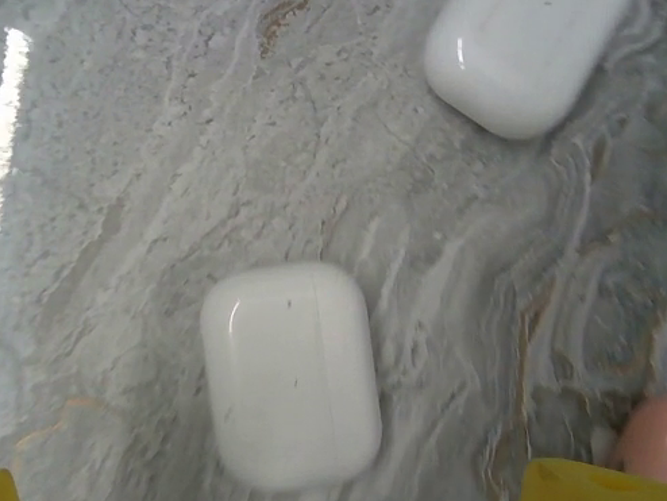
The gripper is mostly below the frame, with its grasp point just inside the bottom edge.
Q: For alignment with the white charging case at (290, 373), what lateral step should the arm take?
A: 0.6 centimetres right to line up with the white charging case at (290, 373).
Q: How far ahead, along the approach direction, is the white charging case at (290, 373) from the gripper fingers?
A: Looks like 4.3 centimetres.
